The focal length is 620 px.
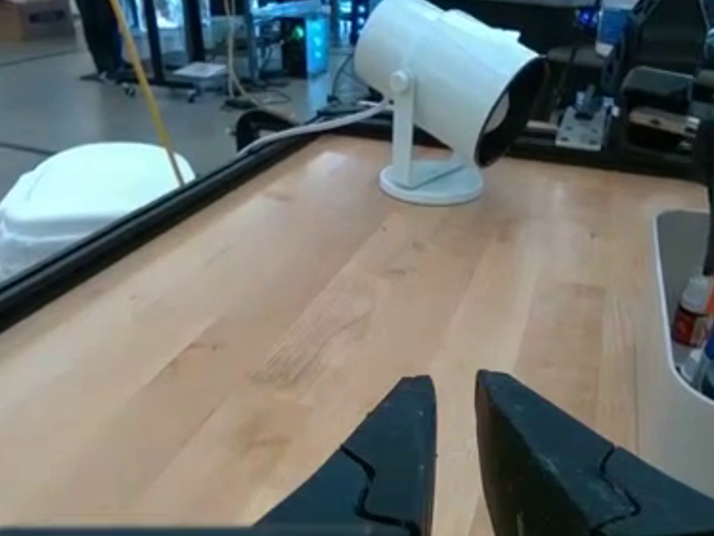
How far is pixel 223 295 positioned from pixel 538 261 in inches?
9.71

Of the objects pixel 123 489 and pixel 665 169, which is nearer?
pixel 123 489

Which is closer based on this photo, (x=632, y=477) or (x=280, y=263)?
(x=632, y=477)

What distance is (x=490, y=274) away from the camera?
0.472m

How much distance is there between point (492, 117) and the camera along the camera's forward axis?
1.822 ft

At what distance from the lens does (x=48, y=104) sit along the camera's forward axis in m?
4.122

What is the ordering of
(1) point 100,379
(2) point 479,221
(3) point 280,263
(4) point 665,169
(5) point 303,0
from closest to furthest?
(1) point 100,379
(3) point 280,263
(2) point 479,221
(4) point 665,169
(5) point 303,0

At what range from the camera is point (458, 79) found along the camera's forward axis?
0.526m

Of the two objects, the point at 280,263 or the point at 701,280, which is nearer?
the point at 701,280

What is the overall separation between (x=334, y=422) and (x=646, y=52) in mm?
515

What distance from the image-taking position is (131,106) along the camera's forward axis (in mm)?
4105

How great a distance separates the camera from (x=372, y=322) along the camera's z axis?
16.39 inches

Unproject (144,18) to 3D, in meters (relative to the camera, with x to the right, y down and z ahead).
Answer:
(-1.360, -1.605, 4.086)

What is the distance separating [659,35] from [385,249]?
0.368 m

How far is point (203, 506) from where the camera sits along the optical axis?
0.284 metres

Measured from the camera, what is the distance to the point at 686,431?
0.217 m

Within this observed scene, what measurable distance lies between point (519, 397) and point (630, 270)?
432 mm

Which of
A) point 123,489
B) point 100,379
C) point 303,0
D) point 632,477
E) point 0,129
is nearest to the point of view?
point 632,477

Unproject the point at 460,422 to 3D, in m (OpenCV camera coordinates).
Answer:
(0.056, 0.083, 0.329)

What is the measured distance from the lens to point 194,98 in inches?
168.87

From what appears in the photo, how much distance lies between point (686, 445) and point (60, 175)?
135.5 cm

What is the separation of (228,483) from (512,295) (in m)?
0.244

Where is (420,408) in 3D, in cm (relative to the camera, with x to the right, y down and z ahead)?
(0.9, 2.0, 8.8)
